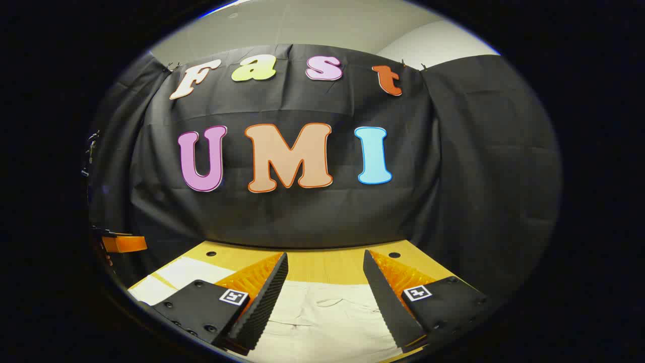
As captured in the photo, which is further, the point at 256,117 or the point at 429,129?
the point at 429,129

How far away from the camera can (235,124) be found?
60.6 cm

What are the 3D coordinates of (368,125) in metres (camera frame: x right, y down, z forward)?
(0.222, -0.328, 0.713)

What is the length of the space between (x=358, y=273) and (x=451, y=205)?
2.378 ft

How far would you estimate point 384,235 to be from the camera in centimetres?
75.6

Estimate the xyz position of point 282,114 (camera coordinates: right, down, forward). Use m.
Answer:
(-0.175, -0.357, 0.641)

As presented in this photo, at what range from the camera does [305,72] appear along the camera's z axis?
0.650 m

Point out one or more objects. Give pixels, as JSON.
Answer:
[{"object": "trousers", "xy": [327, 317]}]

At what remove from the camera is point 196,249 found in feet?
1.923

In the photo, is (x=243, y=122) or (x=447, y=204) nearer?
(x=243, y=122)

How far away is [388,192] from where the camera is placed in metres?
0.735

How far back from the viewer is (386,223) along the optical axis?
0.747 meters

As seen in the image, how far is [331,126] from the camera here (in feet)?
2.245

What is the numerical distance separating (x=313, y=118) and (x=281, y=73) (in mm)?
360

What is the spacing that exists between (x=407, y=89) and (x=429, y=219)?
0.949m

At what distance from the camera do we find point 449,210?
759 mm

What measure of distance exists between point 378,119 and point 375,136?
4.53 inches
